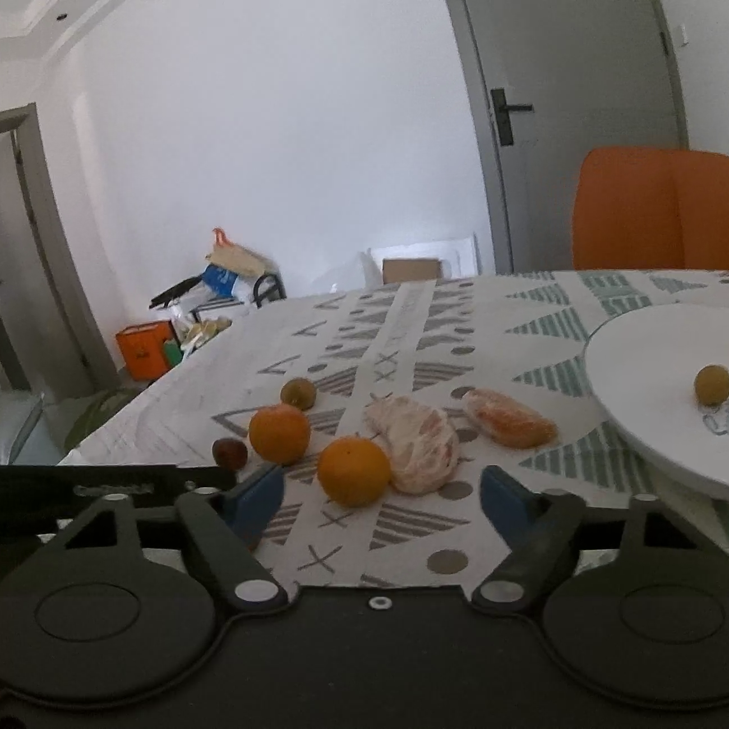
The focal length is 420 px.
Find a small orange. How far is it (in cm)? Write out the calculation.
Position in the image: (354, 469)
Endpoints: (334, 441), (374, 500)
Size in the image = sqrt((374 - 334)^2 + (500 - 441)^2) = 71 px
True size: about 3.9 cm
Distance from the camera = focal length * true size / size in the image = 420 * 3.9 / 71 = 23.1 cm
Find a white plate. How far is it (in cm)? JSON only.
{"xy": [647, 358], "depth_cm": 24.9}
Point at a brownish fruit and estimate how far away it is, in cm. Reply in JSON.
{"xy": [229, 451], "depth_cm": 26.9}
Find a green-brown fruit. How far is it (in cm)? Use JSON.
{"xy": [712, 383], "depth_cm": 20.3}
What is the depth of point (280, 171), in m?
1.71
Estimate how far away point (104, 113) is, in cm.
170.7
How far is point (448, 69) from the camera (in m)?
1.31
